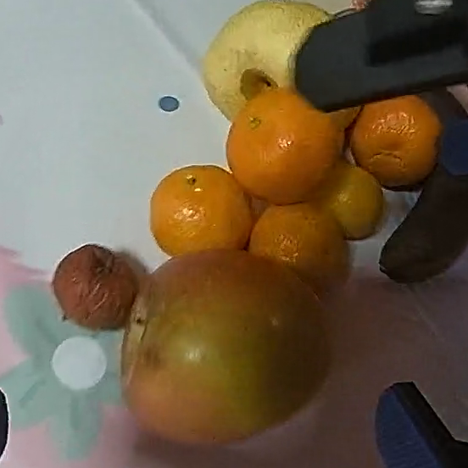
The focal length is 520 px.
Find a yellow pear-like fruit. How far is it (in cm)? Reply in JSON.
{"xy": [260, 57], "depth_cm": 20.3}
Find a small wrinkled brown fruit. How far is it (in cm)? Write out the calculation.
Position in the image: (94, 287)
Edges: (77, 324), (113, 249)
Apparent size = √((113 - 77)² + (324 - 249)²) = 83 px
Real size ≈ 3.1 cm
Distance = focal length × real size / apparent size = 520 × 3.1 / 83 = 19.4 cm
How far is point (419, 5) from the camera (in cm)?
7.2
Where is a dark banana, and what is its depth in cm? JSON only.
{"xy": [430, 226], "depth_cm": 21.5}
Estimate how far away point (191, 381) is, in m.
0.139
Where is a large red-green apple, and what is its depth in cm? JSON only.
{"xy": [226, 345], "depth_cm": 13.9}
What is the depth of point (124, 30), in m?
0.282
